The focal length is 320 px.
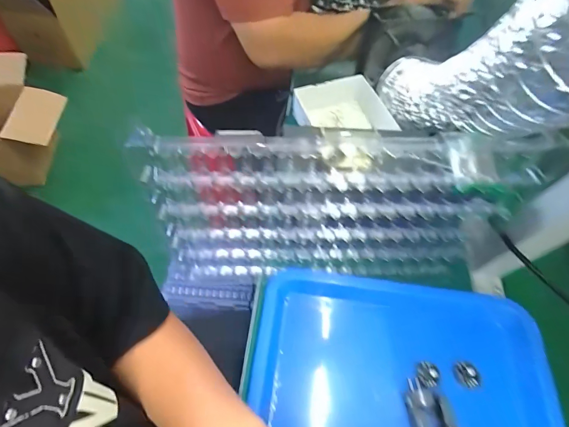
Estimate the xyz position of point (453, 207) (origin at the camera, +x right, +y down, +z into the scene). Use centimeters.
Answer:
(17.8, -0.7, 33.7)

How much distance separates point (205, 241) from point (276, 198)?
101mm

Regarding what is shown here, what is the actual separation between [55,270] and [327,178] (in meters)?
0.233

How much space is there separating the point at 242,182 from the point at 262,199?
34mm

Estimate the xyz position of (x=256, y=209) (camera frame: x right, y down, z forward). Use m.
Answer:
(-0.030, -0.004, 0.338)

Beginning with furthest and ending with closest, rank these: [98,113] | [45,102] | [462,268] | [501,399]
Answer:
[98,113] → [45,102] → [462,268] → [501,399]

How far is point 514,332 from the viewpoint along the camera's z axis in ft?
1.221

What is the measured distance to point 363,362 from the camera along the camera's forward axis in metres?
0.401

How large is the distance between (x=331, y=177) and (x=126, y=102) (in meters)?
1.660

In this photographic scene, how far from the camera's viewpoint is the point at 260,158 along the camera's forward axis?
28.4 cm

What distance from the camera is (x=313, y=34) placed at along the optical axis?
2.031 feet

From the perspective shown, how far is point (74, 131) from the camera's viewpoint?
163.9 cm

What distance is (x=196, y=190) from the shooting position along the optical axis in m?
0.310

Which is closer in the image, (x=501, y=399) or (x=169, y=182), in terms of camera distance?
(x=169, y=182)

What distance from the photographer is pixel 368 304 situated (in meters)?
0.412

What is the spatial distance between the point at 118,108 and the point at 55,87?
34.4 cm

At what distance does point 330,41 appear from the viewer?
2.152 feet

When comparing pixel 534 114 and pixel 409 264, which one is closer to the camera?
pixel 534 114

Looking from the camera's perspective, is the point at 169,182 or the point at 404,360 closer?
the point at 169,182

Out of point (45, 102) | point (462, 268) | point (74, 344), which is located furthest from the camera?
point (45, 102)

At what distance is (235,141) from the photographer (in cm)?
26.9

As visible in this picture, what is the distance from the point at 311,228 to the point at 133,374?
9.07 inches

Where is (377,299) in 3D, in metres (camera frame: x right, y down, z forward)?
(0.120, 0.110, 0.409)
